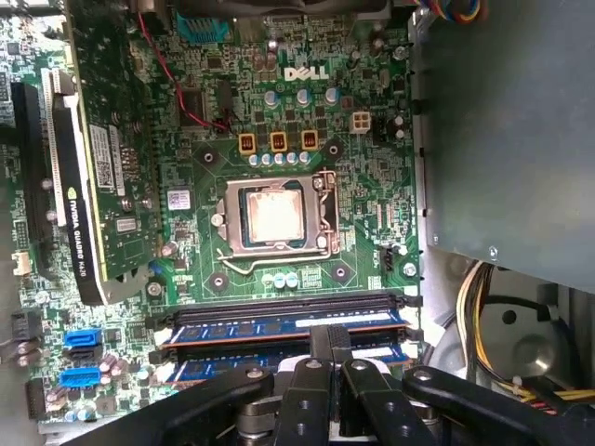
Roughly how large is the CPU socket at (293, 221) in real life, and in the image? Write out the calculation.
Real size: about 7.3 cm
Edge pixels: (217, 229), (338, 217)
Size in the image = sqrt((338 - 217)^2 + (229 - 217)^2) = 122 px
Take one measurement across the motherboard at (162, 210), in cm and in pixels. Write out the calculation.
Real size: about 24.4 cm
Edge pixels: (10, 212), (415, 207)
Size in the image = sqrt((415 - 10)^2 + (212 - 207)^2) = 405 px
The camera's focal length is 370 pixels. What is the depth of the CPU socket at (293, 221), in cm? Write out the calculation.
Distance = focal length * real size / size in the image = 370 * 7.3 / 122 = 22.1 cm
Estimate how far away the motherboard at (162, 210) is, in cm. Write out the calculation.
Distance = focal length * real size / size in the image = 370 * 24.4 / 405 = 22.3 cm
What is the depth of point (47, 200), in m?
0.21
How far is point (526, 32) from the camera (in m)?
0.13
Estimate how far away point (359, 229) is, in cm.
22.7
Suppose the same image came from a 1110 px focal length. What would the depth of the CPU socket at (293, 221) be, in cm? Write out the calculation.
Distance = focal length * real size / size in the image = 1110 * 7.3 / 122 = 66.4 cm
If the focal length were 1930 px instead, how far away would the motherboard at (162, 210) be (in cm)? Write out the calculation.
Distance = focal length * real size / size in the image = 1930 * 24.4 / 405 = 116.3 cm
